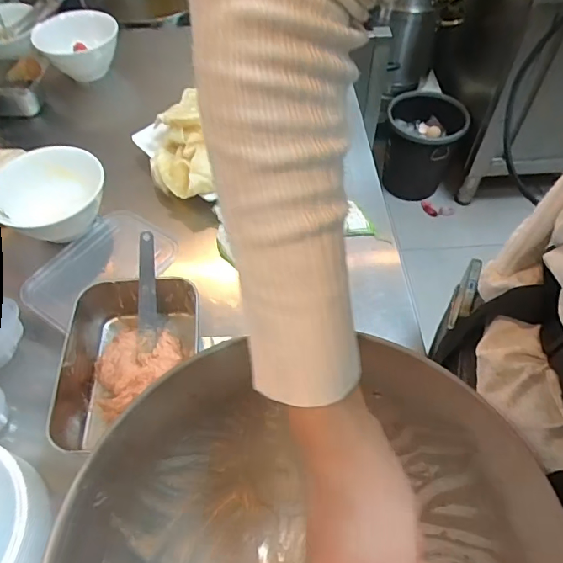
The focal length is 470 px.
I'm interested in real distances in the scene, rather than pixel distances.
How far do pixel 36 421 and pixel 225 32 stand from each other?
546 millimetres

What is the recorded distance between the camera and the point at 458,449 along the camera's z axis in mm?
338

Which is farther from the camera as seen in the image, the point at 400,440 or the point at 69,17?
the point at 69,17

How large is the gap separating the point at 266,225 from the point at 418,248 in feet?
4.987

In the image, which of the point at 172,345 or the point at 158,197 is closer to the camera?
the point at 172,345

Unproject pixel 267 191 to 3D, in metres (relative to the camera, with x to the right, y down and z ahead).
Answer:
(-0.006, -0.036, 0.187)

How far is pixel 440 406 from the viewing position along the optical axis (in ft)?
1.097

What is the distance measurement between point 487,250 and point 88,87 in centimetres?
130.6

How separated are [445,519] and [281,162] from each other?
1.040 ft

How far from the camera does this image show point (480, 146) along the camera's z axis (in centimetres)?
152.5

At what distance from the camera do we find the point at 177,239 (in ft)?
2.165

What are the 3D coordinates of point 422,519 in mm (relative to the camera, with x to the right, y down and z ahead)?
(113, 192, 380)

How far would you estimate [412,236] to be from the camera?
1651 mm

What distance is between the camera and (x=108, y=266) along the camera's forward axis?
0.636m

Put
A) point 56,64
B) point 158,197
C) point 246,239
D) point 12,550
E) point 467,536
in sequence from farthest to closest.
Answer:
point 56,64 → point 158,197 → point 12,550 → point 467,536 → point 246,239

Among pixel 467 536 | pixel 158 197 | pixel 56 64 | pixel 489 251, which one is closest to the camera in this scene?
pixel 467 536

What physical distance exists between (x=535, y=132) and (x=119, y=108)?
4.139ft

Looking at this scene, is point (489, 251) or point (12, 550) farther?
point (489, 251)

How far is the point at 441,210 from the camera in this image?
5.583 feet

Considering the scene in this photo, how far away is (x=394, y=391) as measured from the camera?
1.131ft

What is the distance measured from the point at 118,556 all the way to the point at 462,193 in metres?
1.671

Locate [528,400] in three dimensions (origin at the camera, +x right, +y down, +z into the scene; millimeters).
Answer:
(167, 81, 318)

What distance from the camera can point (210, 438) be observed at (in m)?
0.387
